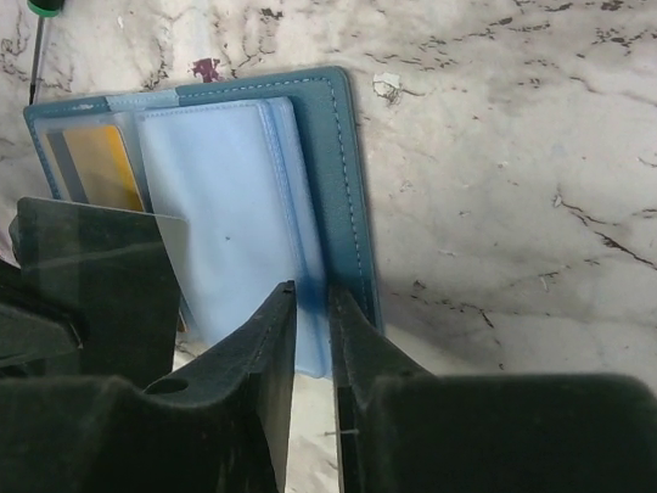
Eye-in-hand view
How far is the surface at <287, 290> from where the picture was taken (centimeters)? Around 14.3 cm.
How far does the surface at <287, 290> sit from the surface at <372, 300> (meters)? It's about 0.026 m.
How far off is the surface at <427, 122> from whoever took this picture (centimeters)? Looks like 11.7 cm.
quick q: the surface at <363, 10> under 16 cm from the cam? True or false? true
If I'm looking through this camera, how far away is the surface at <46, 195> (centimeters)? It's roughly 23.2 cm from the lens.
